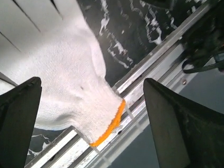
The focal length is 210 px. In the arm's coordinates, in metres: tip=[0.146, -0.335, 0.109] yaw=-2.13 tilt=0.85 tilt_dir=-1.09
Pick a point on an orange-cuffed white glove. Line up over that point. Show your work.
Orange-cuffed white glove: pixel (44, 49)
Spot straight below the gripper: (50, 61)
Error right in the image: about -0.006 m
Error up in the image: about 0.014 m
Image right, in the arm's axes = (cos(yaw), sin(yaw)) = (cos(-2.13), sin(-2.13)) = (-0.531, -0.848)
Image up, in the arm's axes = (-sin(yaw), cos(yaw)) = (0.848, -0.531)
Move = error right * image right + error up * image up = -0.006 * (-0.531, -0.848) + 0.014 * (0.848, -0.531) = (0.015, -0.002) m
Target = tip + move = (0.146, -0.335) + (0.015, -0.002) = (0.161, -0.337) m
Distance to move = sqrt(0.015^2 + (-0.002)^2) = 0.015 m
Lined up before moving (within 0.02 m)? 0.015 < 0.02, so yes
